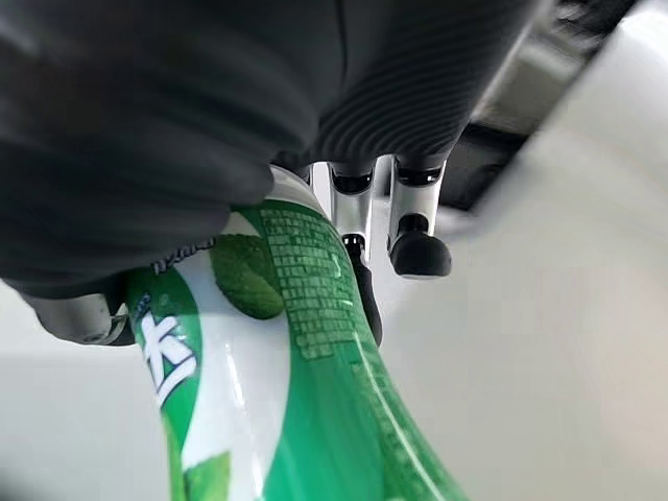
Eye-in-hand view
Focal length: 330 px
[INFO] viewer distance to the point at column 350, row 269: 9.3cm
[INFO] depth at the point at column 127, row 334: 10.0cm
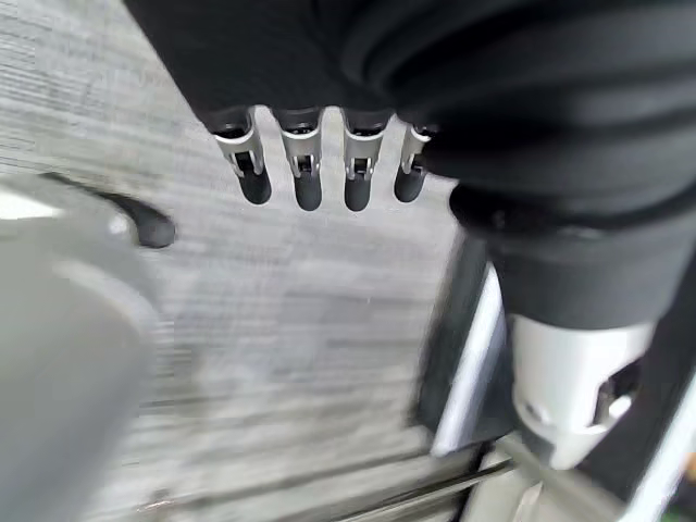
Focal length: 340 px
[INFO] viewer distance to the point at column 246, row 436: 72.8cm
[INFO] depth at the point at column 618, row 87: 4.1cm
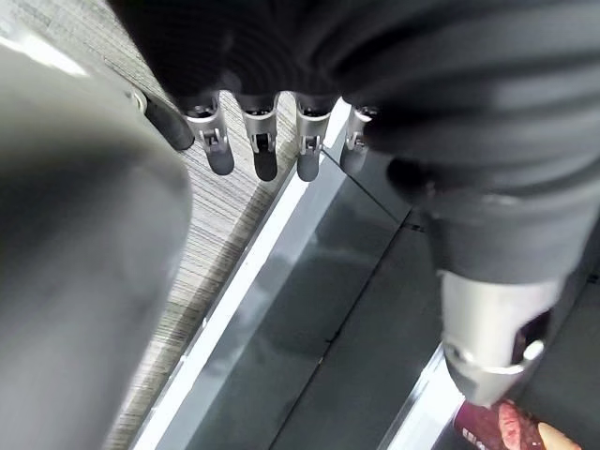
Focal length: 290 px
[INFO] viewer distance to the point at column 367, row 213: 67.2cm
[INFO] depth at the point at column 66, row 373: 10.6cm
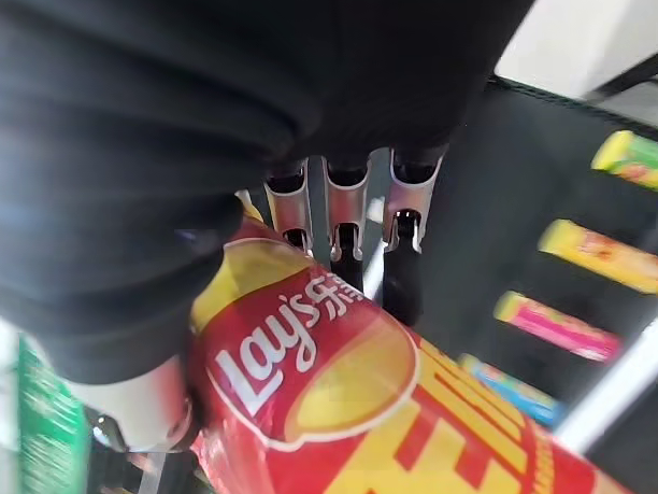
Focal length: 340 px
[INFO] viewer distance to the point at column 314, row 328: 9.0cm
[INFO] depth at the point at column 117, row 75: 4.6cm
